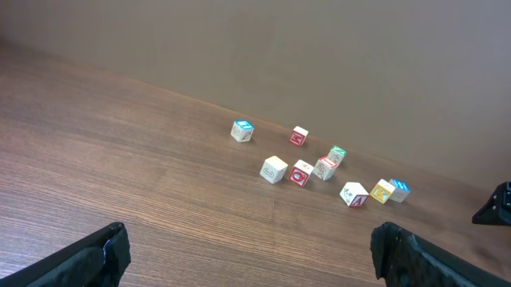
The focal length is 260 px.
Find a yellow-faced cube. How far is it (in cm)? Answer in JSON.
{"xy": [382, 191], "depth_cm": 47.8}
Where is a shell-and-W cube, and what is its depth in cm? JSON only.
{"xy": [242, 131], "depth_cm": 49.4}
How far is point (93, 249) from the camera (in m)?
0.075
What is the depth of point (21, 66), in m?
0.482
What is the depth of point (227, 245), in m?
0.293
